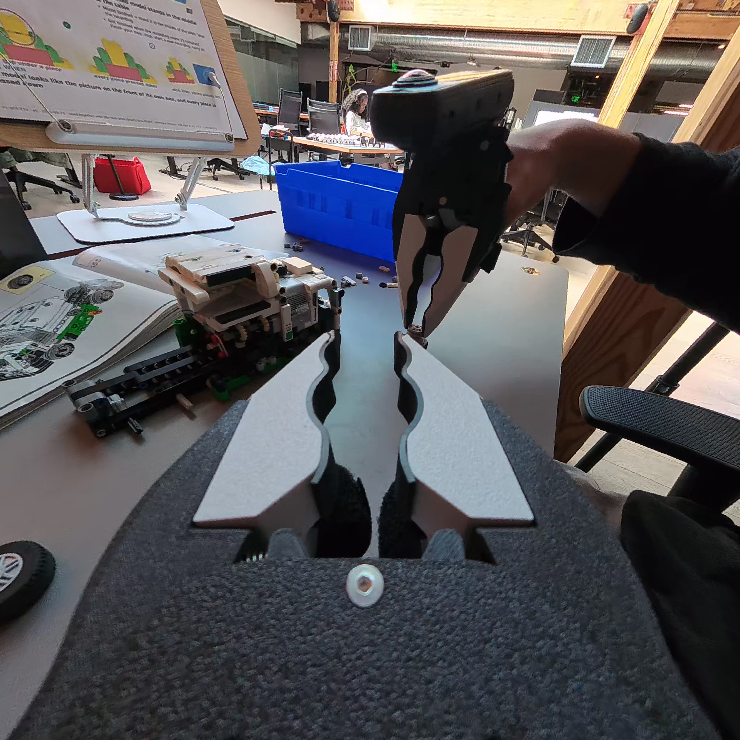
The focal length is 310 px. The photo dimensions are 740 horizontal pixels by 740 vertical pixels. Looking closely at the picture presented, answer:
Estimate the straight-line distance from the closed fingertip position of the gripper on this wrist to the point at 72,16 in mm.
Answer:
548

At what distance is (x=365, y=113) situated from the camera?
4424 mm

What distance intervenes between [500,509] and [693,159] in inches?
12.47

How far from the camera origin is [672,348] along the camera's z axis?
1.850m

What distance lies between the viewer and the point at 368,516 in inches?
7.05

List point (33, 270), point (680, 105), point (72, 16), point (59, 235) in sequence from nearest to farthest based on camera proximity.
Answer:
point (33, 270), point (72, 16), point (59, 235), point (680, 105)

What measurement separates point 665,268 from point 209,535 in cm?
35.8

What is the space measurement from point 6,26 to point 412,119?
47.6 centimetres

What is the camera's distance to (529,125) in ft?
15.068

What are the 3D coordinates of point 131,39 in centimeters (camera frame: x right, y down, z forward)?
(-29.9, -41.5, 38.9)

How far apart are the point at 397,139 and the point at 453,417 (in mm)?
166

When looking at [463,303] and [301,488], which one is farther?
[463,303]

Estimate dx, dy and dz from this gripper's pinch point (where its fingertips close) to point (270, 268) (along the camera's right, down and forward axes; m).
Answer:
(-0.074, -0.061, 0.077)

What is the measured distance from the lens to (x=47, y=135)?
339mm

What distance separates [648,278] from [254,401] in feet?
1.121

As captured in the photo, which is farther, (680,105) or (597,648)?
(680,105)

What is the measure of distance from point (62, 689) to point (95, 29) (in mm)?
616

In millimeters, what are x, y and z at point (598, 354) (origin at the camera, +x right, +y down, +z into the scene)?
(563, -39, 766)

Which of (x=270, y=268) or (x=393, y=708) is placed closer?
(x=393, y=708)

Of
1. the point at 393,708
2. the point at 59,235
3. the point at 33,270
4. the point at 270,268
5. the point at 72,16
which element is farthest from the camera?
the point at 59,235

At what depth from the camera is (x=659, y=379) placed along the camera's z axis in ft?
1.937

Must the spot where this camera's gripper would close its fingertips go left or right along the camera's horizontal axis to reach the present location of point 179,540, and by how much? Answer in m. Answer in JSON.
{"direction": "left", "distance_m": 0.036}

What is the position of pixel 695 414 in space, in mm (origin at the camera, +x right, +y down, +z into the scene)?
(375, 52, 357)

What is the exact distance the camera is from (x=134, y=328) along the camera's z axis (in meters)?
0.272

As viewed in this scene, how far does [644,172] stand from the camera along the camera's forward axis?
231 millimetres

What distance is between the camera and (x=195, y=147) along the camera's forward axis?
43.7 centimetres

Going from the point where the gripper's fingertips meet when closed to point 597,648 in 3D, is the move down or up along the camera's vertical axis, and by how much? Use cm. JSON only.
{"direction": "down", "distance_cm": 5.3}
